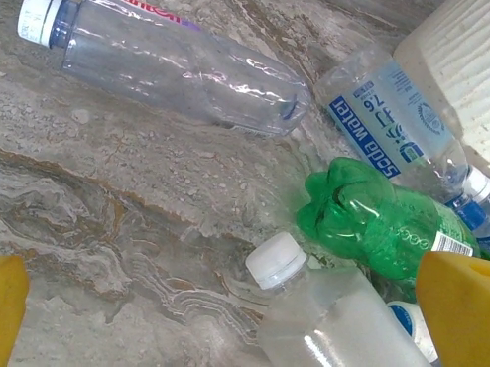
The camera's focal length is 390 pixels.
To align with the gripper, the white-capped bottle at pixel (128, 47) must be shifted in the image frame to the right.
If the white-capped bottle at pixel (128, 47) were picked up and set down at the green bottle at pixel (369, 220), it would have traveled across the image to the right.
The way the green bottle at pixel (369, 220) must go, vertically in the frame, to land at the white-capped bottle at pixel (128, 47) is up.
